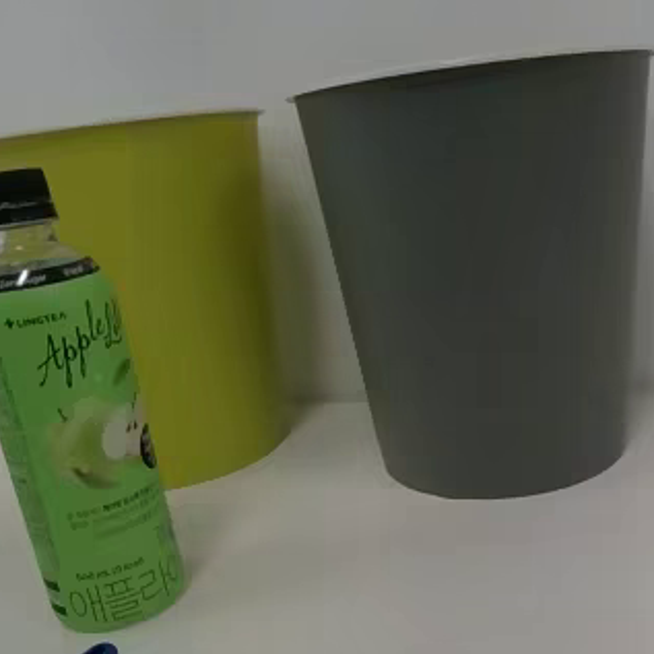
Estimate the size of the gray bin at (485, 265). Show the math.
Actual size ≈ 22.9 cm
Opposite edges: (471, 64), (521, 494)
Apparent size = √((521 − 471)² + (494 − 64)²) = 433 px
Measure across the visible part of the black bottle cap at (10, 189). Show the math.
Actual size ≈ 2.1 cm
Opposite edges: (8, 170), (16, 223)
Apparent size = √((16 − 8)² + (223 − 170)²) = 54 px
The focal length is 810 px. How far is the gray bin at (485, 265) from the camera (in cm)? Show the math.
Depth = focal length × actual size ÷ apparent size = 810 × 22.9 ÷ 433 = 42.8 cm
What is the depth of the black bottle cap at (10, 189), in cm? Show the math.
Depth = focal length × actual size ÷ apparent size = 810 × 2.1 ÷ 54 = 31.5 cm
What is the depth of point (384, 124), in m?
0.39
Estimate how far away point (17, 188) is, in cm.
32.7
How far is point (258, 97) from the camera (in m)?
0.59
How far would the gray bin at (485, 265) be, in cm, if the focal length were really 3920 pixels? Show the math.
Depth = focal length × actual size ÷ apparent size = 3920 × 22.9 ÷ 433 = 207.3 cm
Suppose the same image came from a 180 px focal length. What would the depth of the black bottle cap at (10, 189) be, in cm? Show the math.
Depth = focal length × actual size ÷ apparent size = 180 × 2.1 ÷ 54 = 7.0 cm
